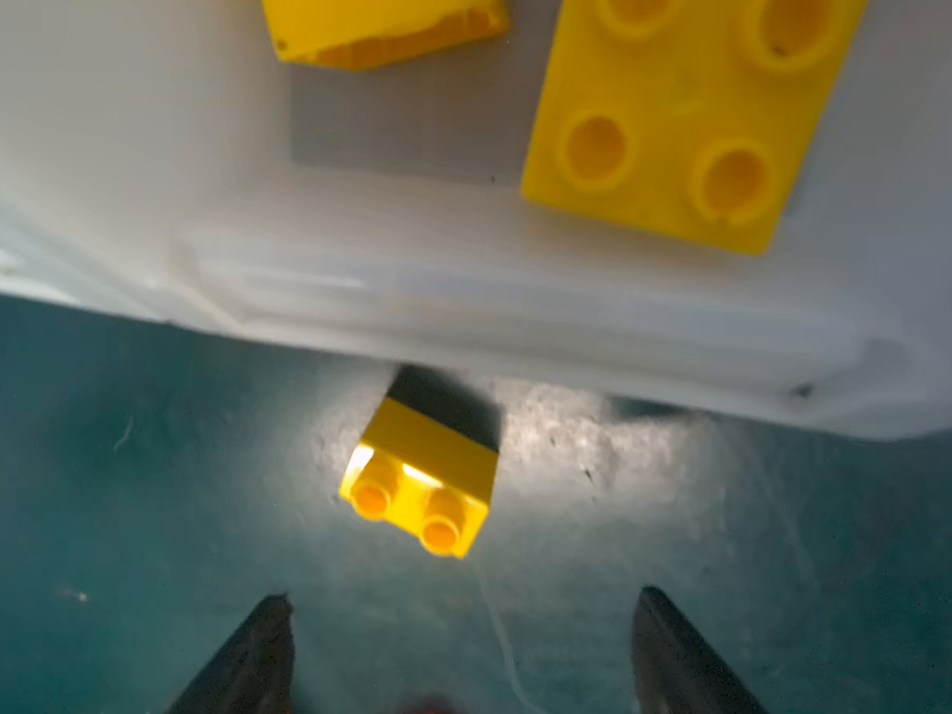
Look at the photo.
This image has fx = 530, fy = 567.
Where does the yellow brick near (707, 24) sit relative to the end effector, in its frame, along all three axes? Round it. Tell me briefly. Travel 3 cm right, 9 cm up and 1 cm forward.
